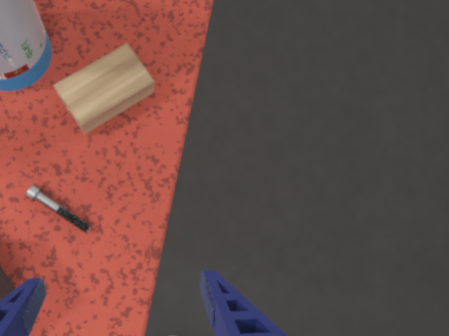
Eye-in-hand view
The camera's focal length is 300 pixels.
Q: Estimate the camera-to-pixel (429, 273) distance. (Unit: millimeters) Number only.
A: 1339
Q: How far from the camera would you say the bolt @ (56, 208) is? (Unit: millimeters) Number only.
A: 152
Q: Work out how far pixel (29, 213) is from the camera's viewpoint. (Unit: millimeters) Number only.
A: 152
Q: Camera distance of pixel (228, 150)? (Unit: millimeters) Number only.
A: 1193
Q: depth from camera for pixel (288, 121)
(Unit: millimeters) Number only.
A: 1300
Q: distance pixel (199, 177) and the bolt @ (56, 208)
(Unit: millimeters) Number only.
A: 980
